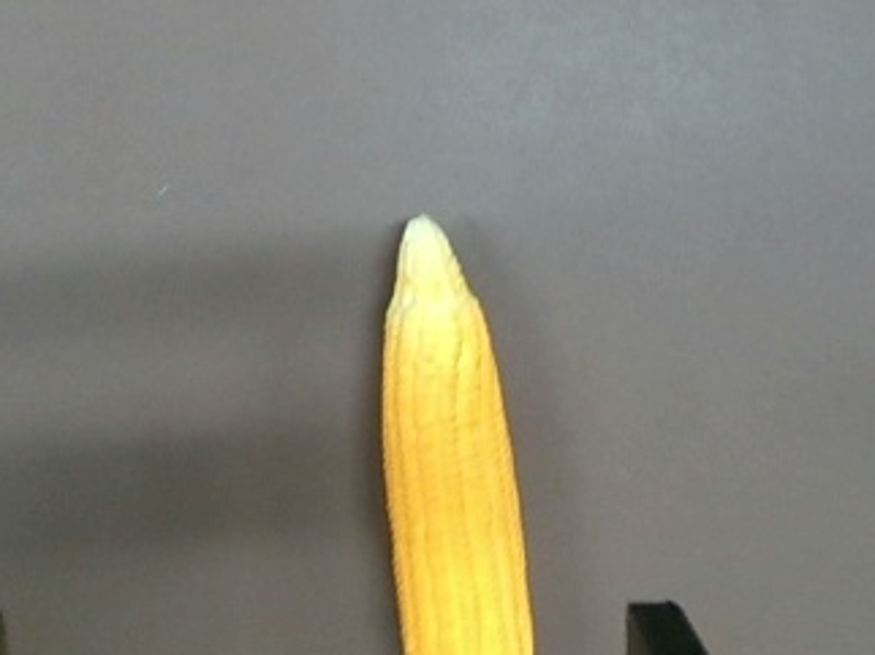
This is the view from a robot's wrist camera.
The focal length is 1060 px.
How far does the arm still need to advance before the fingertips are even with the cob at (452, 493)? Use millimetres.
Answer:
The cob at (452, 493) is 198 mm ahead.
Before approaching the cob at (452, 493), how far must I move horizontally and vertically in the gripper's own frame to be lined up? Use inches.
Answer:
Move 1.4 in right and 2.1 in down.
